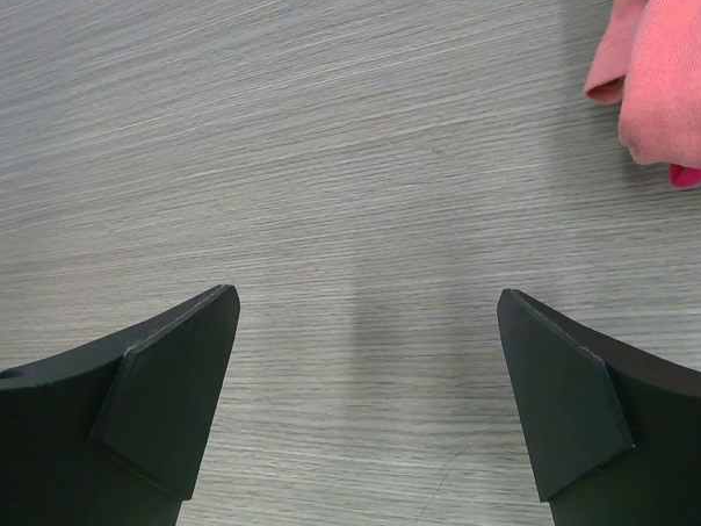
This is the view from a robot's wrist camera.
(1) Would you say the pink cloth at (669,55) is less than 0.2 meters from the gripper's fingertips?
A: Yes
B: No
Solution: A
